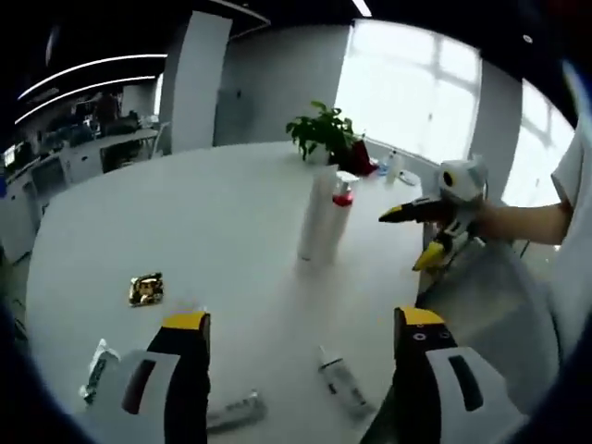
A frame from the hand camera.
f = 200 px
- Given the red collar at (342,200) and pixel (373,267), return the one farther from the camera.
- pixel (373,267)
- Given the round white table at (185,212) and the small tube at (343,379), return the one farther from the camera.
- the round white table
- Given the potted plant at (324,129) and the crumpled gold wrapper at (145,288), return the one farther from the camera.
- the potted plant
- Given the tall white tube at (319,222) and pixel (198,117), return the one farther from the camera.
- pixel (198,117)
- Given pixel (240,133) and pixel (178,150), return the one farther from the camera.
- pixel (240,133)
